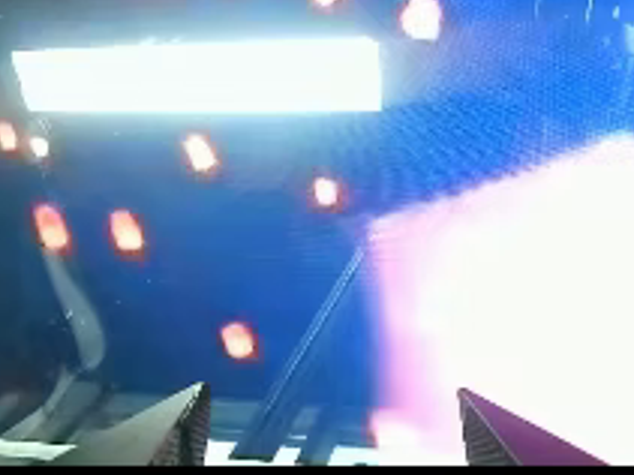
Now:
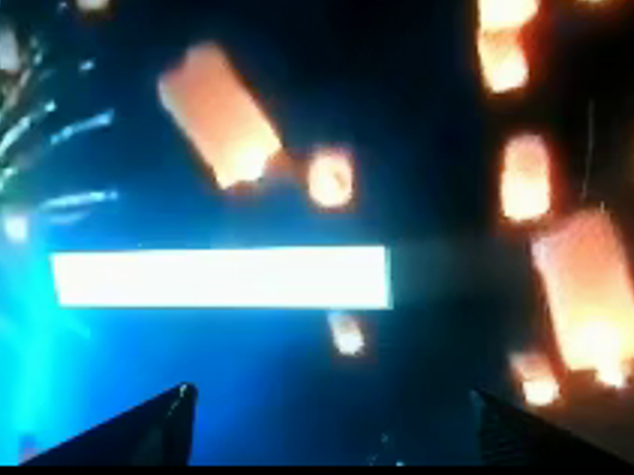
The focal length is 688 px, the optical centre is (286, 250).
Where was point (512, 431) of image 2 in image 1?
on the gripper
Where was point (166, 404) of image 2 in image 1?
on the gripper
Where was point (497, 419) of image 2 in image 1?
on the gripper
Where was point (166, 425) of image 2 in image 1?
on the gripper
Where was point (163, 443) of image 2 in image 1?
on the gripper
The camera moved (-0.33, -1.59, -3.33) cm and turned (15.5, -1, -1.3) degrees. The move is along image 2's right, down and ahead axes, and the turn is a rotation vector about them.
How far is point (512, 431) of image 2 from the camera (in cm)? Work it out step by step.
Match in image 1: it moves with the camera, so can't triangulate
Depth ≈ 13.7 cm
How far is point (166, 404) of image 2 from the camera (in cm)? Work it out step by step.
Match in image 1: it moves with the camera, so can't triangulate
Depth ≈ 14.9 cm
